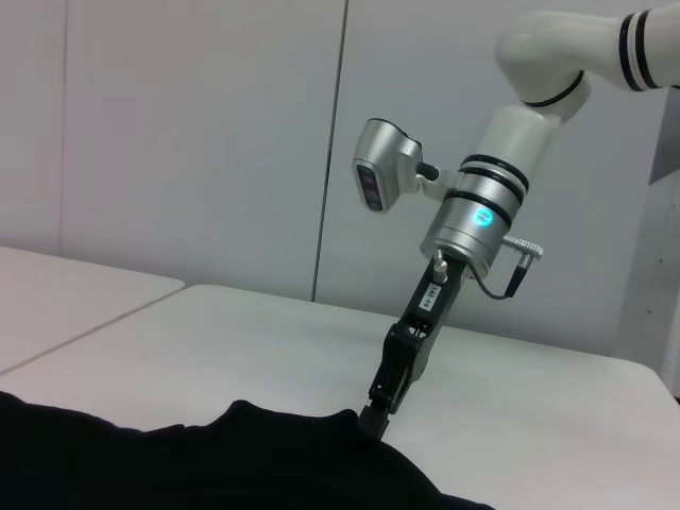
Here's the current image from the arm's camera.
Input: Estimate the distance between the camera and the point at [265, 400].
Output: 558 mm
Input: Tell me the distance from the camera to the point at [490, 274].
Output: 844 mm
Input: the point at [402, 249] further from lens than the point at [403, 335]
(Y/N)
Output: Y
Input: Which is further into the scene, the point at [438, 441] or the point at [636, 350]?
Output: the point at [636, 350]
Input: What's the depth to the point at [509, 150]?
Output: 503 mm
